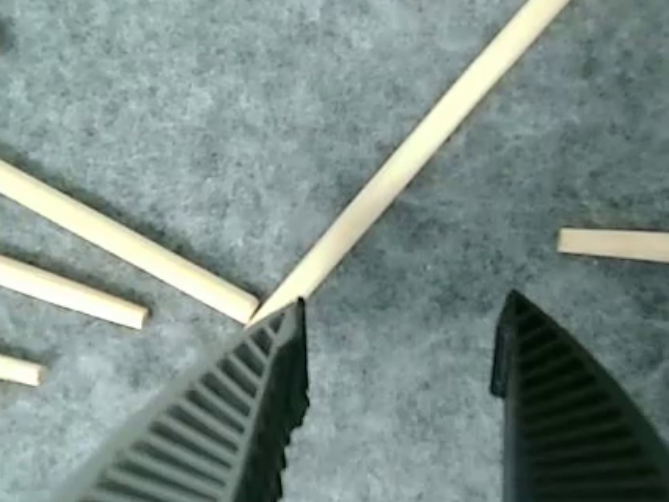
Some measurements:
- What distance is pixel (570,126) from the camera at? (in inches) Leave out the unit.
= 5.2
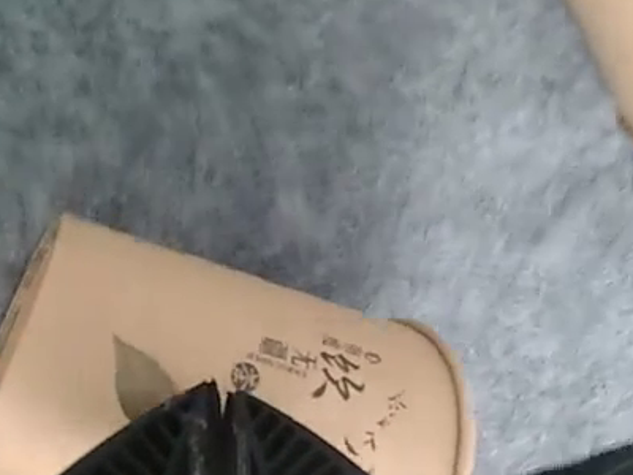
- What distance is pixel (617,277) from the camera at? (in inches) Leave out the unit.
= 9.7
